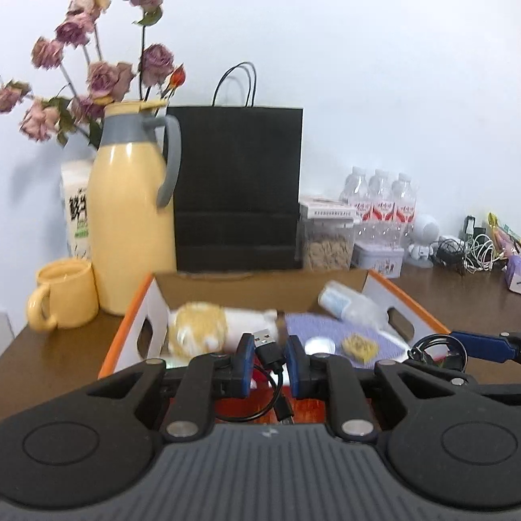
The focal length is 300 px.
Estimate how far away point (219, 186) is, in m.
0.524
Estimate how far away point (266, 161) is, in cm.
51.7
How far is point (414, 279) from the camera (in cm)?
61.8
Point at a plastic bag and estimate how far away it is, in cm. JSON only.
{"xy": [353, 306], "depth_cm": 36.2}
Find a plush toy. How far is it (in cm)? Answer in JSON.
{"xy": [209, 327], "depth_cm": 28.0}
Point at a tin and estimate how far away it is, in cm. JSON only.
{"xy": [376, 261], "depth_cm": 59.5}
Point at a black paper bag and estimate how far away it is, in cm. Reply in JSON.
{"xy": [237, 188], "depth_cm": 52.9}
